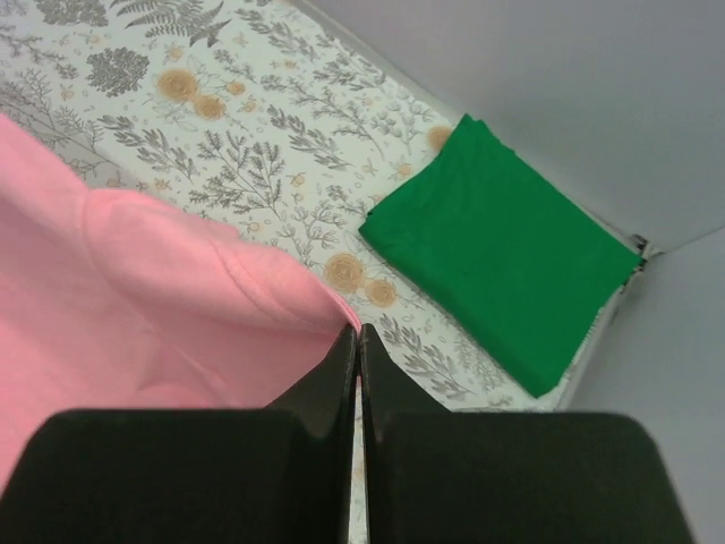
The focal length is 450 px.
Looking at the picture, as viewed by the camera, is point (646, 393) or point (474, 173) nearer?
point (646, 393)

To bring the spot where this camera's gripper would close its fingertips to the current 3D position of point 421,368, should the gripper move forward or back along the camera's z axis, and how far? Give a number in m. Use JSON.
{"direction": "forward", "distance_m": 0.268}

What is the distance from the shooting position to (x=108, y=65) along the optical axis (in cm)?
44.8

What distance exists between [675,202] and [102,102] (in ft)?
1.978

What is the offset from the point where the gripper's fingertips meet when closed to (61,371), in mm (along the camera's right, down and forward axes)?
(-190, 41, 131)

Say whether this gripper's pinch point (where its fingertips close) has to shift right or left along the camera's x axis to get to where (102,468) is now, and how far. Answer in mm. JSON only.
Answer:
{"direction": "left", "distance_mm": 17}

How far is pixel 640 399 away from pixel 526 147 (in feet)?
0.991

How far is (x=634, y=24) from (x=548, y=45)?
74mm

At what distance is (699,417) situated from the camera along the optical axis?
0.332 metres

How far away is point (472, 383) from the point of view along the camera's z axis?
423 millimetres

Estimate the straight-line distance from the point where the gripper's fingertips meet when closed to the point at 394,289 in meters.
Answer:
0.289

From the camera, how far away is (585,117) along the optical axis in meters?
0.461

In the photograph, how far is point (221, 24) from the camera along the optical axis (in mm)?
495

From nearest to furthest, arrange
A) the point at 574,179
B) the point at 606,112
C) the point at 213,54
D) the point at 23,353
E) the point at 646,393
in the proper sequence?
the point at 23,353, the point at 646,393, the point at 606,112, the point at 213,54, the point at 574,179

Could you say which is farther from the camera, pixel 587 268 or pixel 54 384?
pixel 587 268

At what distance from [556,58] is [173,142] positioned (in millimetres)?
385

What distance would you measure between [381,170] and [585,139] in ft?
0.739

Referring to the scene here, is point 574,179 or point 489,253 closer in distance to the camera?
point 489,253

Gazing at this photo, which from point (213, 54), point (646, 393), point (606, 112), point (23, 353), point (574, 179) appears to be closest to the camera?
point (23, 353)

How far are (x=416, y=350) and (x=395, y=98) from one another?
29.4 cm

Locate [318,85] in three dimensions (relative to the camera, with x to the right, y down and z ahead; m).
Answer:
(-0.049, -0.215, 0.497)

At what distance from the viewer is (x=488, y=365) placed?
1.419 ft

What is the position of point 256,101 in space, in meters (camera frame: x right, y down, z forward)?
(-0.113, -0.187, 0.472)

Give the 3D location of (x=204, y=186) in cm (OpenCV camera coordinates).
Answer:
(-15.3, -8.7, 42.8)

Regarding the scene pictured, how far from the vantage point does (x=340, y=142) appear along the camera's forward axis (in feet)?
1.570

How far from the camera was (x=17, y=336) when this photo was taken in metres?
0.277

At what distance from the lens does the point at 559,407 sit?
1.466ft
